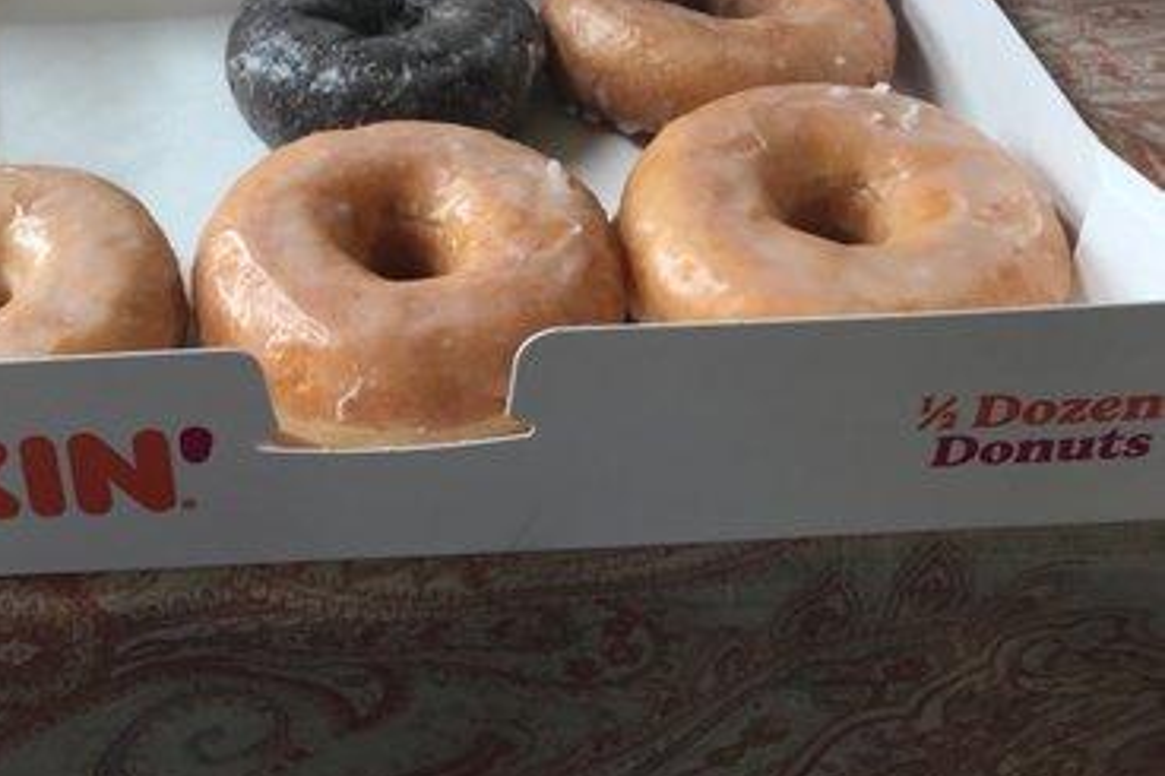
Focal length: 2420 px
The distance between the lens and pixel (x=52, y=454) is 41.6 cm.
The scene depth at the chocolate glazed donut at (x=381, y=45) is 55.2 cm.
The real-world distance between pixel (x=52, y=74) and pixel (x=305, y=7) is approximately 7.5 cm.
Seen from the camera, pixel (x=137, y=454) lies at a depth of 41.7 cm.
Seen from the camera, pixel (x=305, y=7) lies at a depth of 57.0 cm.
From the look of it, pixel (x=52, y=74) is 60.7 cm from the camera.
The segment joining pixel (x=52, y=454) and the chocolate glazed donut at (x=381, y=45) has a length of 16.8 cm.
